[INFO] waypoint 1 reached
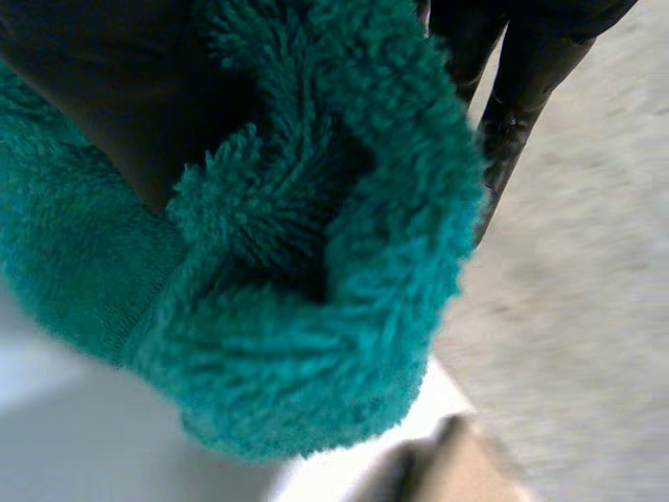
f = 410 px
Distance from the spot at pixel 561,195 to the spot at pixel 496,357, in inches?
8.1 in

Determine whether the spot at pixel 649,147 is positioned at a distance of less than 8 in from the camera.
no

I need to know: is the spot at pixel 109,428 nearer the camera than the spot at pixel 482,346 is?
yes

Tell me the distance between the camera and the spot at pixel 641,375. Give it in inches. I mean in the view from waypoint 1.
17.4 in

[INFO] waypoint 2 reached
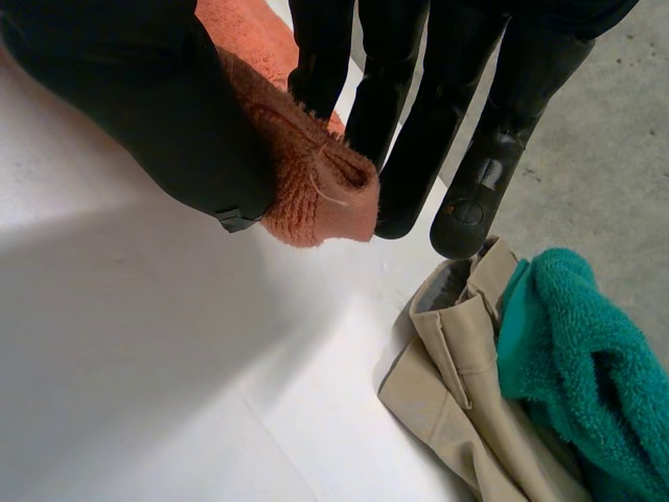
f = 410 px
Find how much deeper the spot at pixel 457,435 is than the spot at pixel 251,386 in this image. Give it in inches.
1.8 in

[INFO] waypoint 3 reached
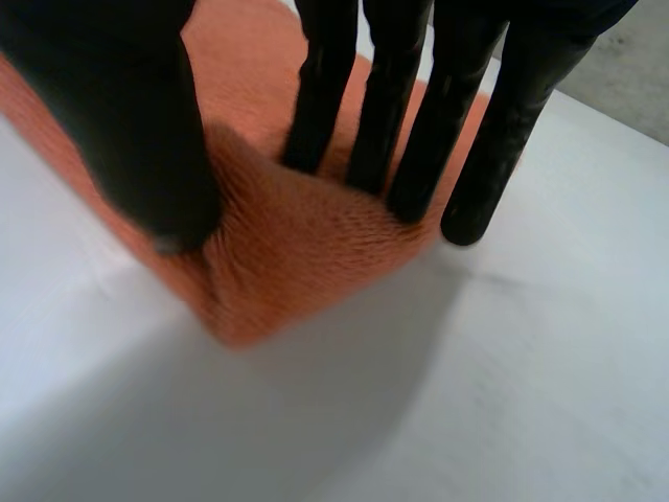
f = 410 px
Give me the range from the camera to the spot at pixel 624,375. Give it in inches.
6.1 in

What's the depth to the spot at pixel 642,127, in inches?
20.6 in

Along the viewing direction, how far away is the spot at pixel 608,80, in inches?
20.6 in

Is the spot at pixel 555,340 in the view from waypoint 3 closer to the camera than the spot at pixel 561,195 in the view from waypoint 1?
yes

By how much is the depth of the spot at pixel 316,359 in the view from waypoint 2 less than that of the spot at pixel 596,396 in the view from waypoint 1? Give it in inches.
10.1 in

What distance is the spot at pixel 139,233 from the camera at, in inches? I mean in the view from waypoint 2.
6.6 in

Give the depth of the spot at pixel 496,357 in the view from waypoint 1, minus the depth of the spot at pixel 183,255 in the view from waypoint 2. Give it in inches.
12.7 in

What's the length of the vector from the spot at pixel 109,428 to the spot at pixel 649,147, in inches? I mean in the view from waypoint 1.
21.1 in

